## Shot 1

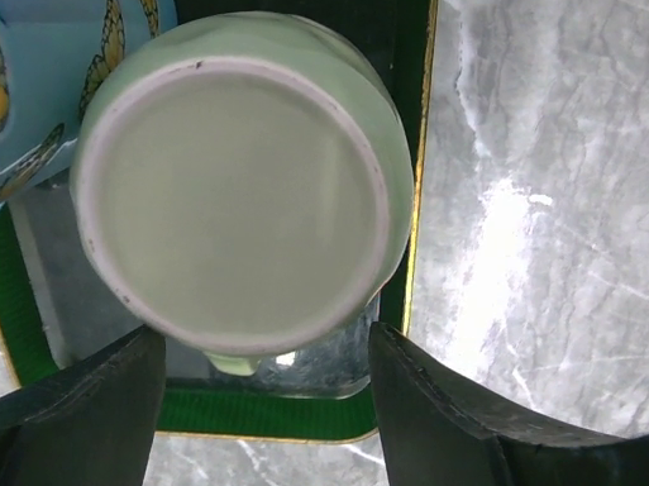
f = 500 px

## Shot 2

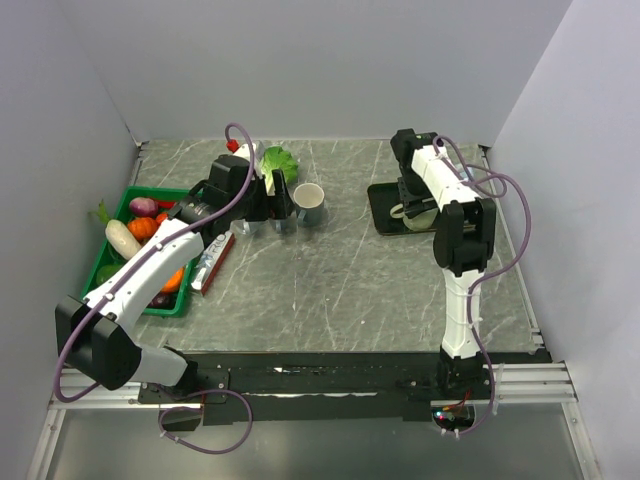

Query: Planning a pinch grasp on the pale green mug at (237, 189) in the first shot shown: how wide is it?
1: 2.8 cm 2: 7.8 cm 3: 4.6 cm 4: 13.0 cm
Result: 2
